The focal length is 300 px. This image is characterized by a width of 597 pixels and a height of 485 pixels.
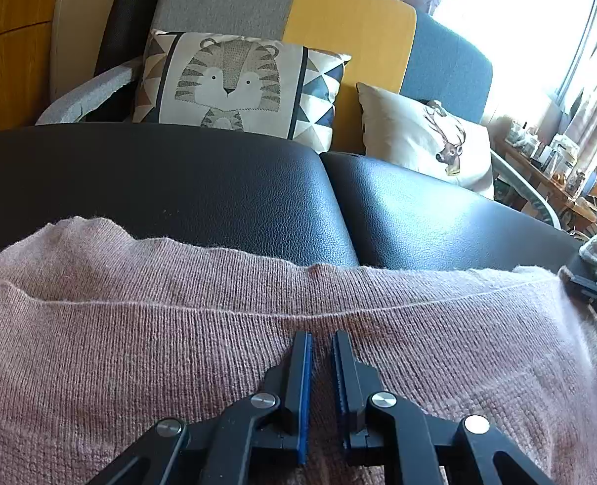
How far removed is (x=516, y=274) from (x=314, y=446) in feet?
0.696

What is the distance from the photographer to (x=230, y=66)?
623 millimetres

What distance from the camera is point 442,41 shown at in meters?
0.761

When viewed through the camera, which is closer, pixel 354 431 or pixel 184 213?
pixel 354 431

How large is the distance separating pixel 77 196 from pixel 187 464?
227 millimetres

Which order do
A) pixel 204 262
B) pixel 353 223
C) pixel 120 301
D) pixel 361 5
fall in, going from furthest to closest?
pixel 361 5 → pixel 353 223 → pixel 204 262 → pixel 120 301

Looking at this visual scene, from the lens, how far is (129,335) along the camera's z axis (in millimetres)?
93

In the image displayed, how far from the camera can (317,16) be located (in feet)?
2.215

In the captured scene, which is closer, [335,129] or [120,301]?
[120,301]

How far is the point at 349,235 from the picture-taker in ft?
0.824

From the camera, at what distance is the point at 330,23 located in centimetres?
69.0

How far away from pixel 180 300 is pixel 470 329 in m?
0.136

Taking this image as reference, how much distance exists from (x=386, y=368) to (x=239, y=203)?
0.171 meters

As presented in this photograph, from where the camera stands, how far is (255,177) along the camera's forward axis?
0.895 feet

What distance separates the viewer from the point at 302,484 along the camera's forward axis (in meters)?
0.071

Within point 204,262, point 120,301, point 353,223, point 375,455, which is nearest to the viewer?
point 375,455

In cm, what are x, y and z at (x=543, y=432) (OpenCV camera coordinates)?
(11.6, 8.8, 8.7)

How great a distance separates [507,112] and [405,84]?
0.815 m

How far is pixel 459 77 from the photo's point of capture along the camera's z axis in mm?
827

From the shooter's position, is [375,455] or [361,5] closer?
[375,455]

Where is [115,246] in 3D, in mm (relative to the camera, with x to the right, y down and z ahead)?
(-83, 0, 120)

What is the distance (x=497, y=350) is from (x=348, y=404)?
10.3cm

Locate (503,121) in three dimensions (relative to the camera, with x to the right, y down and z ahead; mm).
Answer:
(1013, -633, 1191)
